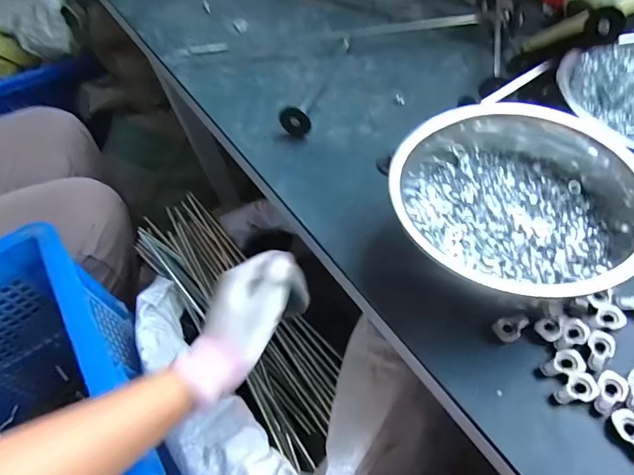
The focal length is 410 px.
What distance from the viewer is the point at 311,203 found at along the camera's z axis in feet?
1.293

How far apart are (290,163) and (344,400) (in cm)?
24.2

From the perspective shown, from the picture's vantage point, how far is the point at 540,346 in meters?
0.290

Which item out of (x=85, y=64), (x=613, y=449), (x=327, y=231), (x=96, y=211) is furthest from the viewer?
(x=85, y=64)

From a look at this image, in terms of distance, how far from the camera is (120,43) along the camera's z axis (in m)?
0.858

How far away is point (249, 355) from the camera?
0.329m

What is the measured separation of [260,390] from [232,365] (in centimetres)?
20.2

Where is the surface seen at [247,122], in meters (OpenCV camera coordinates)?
(-0.078, -0.132, 0.477)

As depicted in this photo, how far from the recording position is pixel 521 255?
0.301 m

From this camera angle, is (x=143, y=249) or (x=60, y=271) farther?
(x=143, y=249)

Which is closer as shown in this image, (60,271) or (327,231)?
(327,231)

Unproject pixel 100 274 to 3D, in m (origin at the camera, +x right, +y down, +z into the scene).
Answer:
(-0.326, 0.056, 0.646)

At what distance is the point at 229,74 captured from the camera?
0.536 meters

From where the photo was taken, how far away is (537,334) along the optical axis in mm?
294

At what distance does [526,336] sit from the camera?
0.970 feet

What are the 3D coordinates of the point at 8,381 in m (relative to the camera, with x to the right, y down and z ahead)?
(-0.459, 0.215, 0.648)

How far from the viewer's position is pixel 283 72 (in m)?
0.530

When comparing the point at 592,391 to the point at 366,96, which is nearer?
the point at 592,391

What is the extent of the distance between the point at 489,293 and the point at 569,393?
83 millimetres

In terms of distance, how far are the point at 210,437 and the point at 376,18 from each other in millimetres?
572

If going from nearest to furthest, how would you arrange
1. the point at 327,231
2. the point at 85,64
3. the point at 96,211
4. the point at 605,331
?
the point at 605,331
the point at 327,231
the point at 96,211
the point at 85,64

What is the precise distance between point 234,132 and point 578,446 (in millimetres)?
419

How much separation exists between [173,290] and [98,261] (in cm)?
12.5
